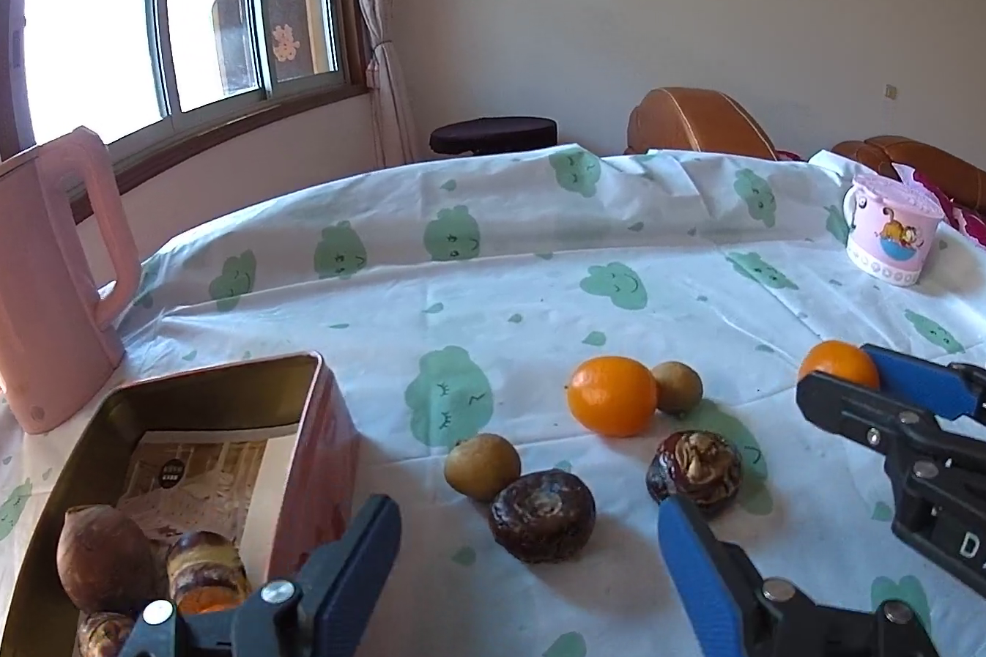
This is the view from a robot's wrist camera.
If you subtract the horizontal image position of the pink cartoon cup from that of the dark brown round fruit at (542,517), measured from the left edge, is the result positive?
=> No
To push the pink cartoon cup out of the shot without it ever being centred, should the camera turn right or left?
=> Left
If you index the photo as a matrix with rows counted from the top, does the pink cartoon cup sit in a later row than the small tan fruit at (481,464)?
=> No
